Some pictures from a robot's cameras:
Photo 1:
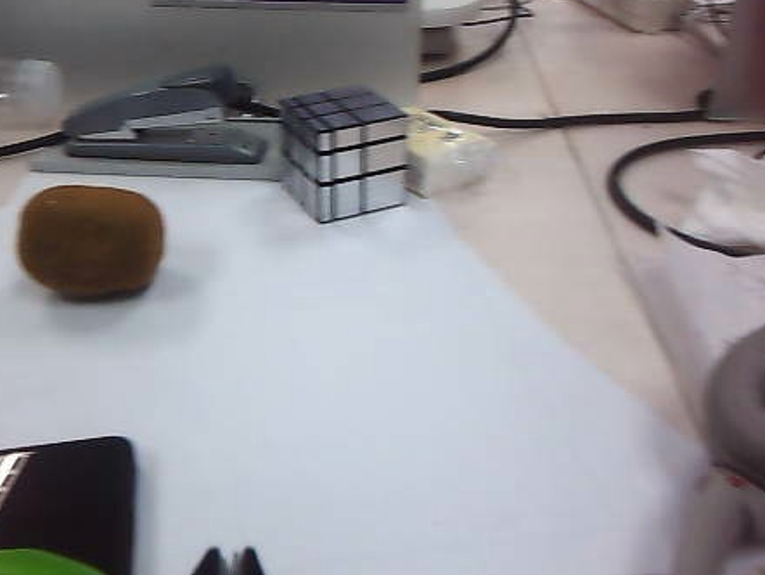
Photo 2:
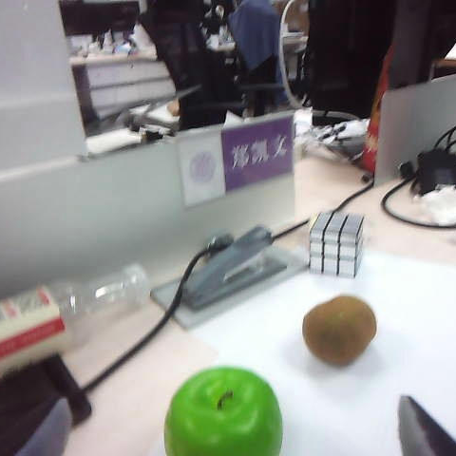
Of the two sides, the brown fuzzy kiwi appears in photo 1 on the left.
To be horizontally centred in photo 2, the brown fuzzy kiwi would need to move left.
